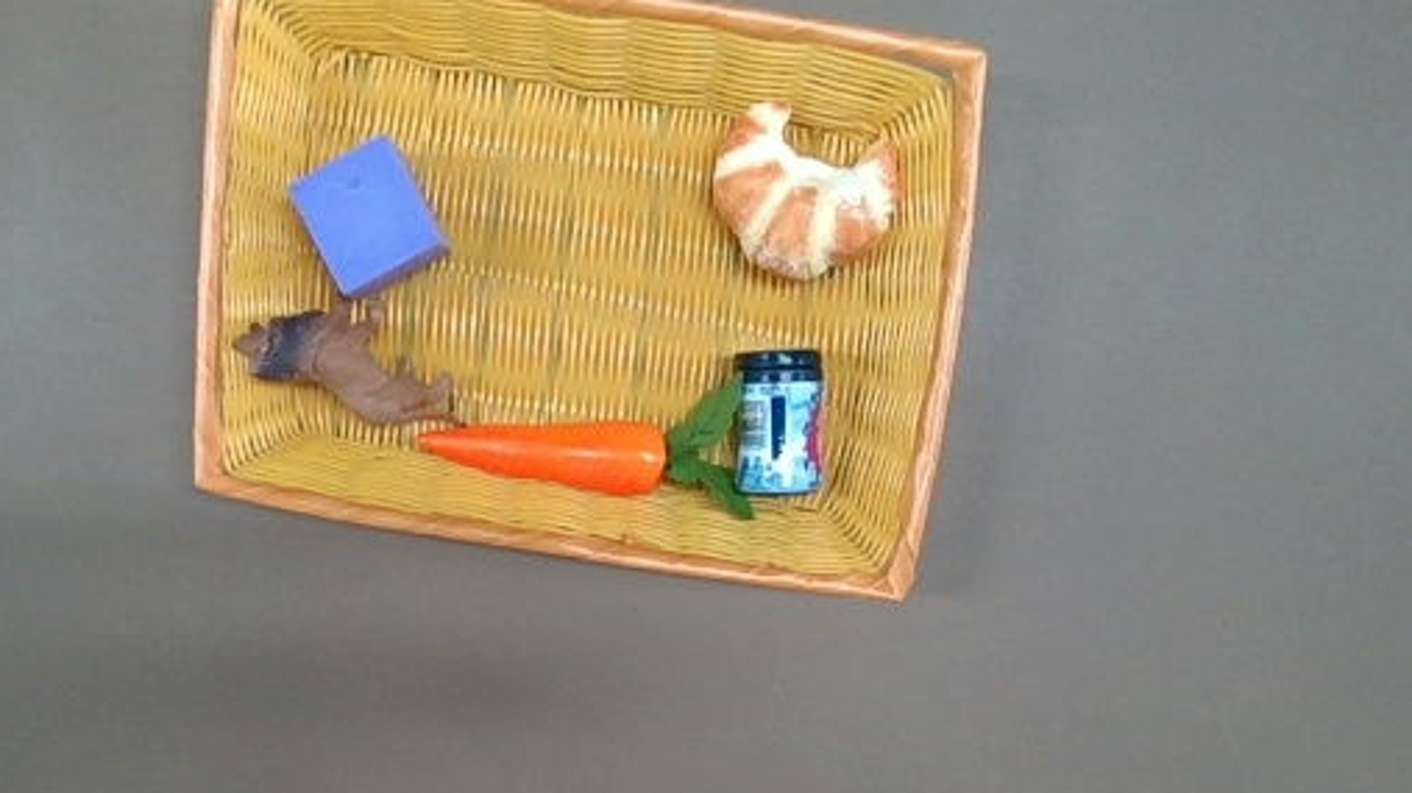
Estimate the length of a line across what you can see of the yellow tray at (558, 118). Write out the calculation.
Actual span ≈ 39.7 cm
Edge pixels: (203, 222), (960, 323)
Span in the image = √((960 − 203)² + (323 − 222)²) = 764 px
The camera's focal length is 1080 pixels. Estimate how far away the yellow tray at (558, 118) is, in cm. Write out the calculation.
Distance = focal length × actual span / span in the image = 1080 × 39.7 / 764 = 56.1 cm
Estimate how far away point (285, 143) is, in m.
0.596
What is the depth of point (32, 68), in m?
0.621
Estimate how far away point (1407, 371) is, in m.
0.612
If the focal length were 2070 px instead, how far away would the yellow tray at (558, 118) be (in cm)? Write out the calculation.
Distance = focal length × actual span / span in the image = 2070 × 39.7 / 764 = 107.6 cm
